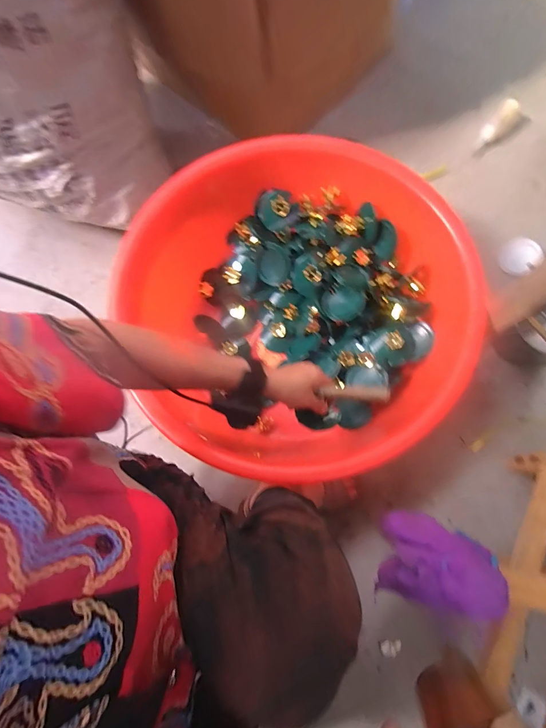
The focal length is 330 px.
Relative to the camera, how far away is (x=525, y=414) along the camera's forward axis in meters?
0.605

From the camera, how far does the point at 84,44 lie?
1.897 feet

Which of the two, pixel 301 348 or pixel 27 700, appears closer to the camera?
pixel 27 700

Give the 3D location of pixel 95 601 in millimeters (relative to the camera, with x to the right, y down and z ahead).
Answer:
(-108, 148, 195)

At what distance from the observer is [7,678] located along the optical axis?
14.7 centimetres

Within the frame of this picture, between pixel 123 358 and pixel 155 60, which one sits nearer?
pixel 123 358

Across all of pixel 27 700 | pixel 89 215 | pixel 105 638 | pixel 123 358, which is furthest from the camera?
pixel 89 215

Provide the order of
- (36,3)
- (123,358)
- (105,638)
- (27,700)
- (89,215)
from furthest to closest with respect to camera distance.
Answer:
(89,215), (36,3), (123,358), (105,638), (27,700)

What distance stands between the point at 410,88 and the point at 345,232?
0.488 meters

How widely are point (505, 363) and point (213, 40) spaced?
2.866ft

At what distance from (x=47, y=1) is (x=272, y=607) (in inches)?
30.81

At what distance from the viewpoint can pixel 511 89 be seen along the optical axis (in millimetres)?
827

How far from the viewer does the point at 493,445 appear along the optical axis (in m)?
0.590

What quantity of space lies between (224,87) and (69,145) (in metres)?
0.392

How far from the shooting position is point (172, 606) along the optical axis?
9.50 inches

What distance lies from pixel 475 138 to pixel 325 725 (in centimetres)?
122.2

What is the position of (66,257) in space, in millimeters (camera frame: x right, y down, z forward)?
(-458, -230, 797)

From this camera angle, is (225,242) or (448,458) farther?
(225,242)

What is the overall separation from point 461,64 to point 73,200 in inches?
37.13

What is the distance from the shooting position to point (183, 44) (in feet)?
2.416

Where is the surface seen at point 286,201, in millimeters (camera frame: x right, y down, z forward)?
(32, -293, 639)

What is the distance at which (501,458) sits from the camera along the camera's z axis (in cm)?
57.6

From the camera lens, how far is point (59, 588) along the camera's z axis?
0.182 m
